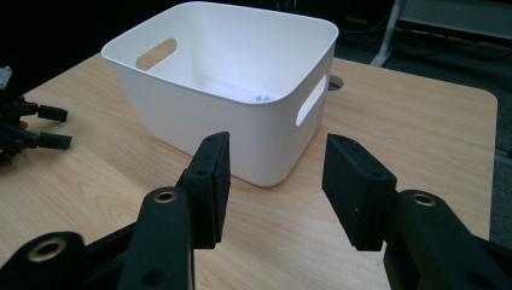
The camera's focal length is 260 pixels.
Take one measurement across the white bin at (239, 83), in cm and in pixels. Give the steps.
Real span ≈ 25.7 cm
Edges: (113, 68), (321, 108)
Apparent span = √((321 − 113)² + (108 − 68)²) = 212 px
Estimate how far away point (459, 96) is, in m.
0.423
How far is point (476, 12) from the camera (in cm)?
123.7
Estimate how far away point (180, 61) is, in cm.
43.8
